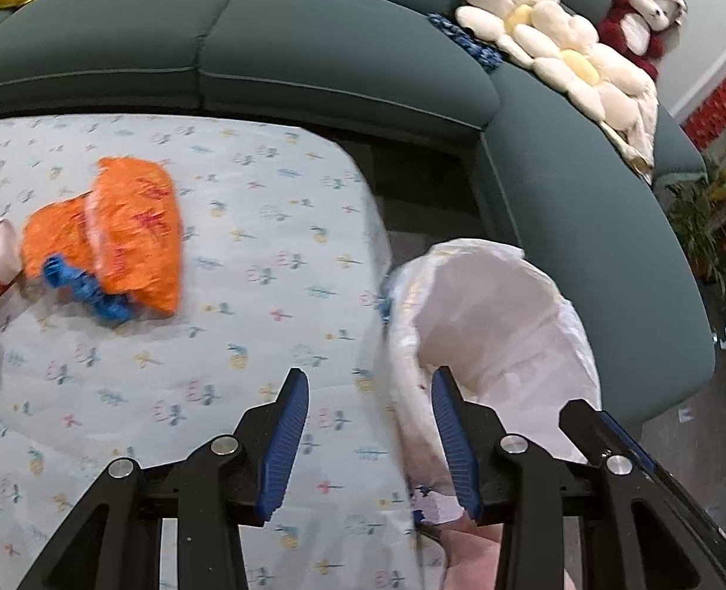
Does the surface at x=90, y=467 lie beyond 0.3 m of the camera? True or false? False.
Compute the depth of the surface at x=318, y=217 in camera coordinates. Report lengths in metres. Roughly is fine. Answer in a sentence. As far as I can tell, the surface at x=318, y=217 is 0.34 m from the camera.
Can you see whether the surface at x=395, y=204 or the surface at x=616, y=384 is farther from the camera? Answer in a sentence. In terms of distance to the camera, between the surface at x=395, y=204 and the surface at x=616, y=384 the larger belongs to the surface at x=395, y=204.
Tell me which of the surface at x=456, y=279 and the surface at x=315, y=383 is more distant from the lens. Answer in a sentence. Out of the surface at x=456, y=279 and the surface at x=315, y=383, the one further from the camera is the surface at x=456, y=279.
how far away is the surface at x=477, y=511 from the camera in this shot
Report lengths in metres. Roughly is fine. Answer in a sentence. From the lens, the surface at x=477, y=511 is about 0.06 m away.
